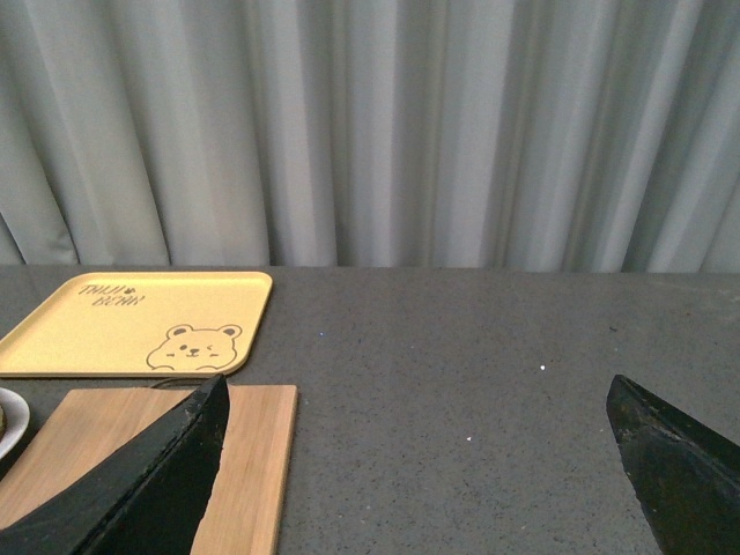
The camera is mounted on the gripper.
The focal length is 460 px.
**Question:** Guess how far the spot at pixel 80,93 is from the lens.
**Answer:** around 23.6 inches

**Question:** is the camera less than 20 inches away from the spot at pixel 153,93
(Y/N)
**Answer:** N

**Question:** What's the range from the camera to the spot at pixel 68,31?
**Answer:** around 22.2 inches

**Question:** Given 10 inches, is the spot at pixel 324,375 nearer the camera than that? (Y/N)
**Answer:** N

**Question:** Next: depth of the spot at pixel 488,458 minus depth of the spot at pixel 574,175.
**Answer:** around -10.1 inches

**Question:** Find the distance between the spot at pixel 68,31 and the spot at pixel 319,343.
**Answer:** around 19.5 inches

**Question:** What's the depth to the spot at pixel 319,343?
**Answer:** around 22.7 inches

